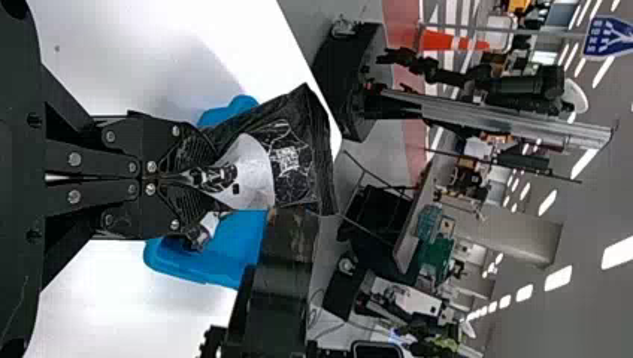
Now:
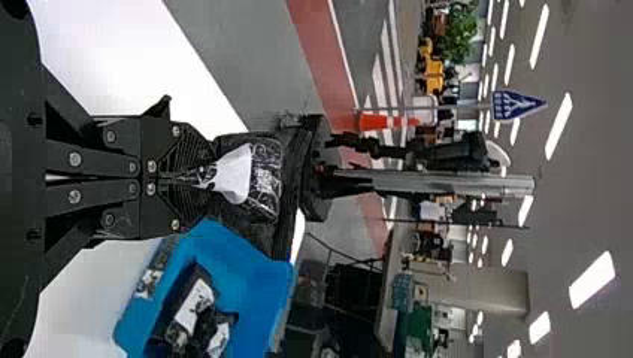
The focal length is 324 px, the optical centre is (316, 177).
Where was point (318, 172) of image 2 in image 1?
[365, 89]
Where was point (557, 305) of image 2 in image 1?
[585, 261]
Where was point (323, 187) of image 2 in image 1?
[367, 105]
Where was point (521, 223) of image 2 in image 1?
[574, 175]
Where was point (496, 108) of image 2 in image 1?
[590, 39]
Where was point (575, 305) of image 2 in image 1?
[605, 265]
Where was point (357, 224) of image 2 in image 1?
[396, 150]
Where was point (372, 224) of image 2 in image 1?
[411, 152]
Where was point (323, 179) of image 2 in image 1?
[368, 97]
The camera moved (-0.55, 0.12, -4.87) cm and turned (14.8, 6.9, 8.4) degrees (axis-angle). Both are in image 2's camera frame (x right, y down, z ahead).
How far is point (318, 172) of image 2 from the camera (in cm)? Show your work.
In image 1: (365, 89)
Lens distortion: small
Without the rotation = (365, 89) rotated by (-14.8, -6.9, -8.4) degrees = (318, 172)
Disparity in x = 318 - 318 = 0 px, too small to triangulate
Depth by eye ≈ 205.1 cm
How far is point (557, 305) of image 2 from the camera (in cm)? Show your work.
In image 1: (585, 261)
Lens distortion: small
Without the rotation = (585, 261) rotated by (-14.8, -6.9, -8.4) degrees = (559, 307)
Disparity in x = 559 - 557 = 2 px, too small to triangulate
Depth by eye ≈ 465.3 cm
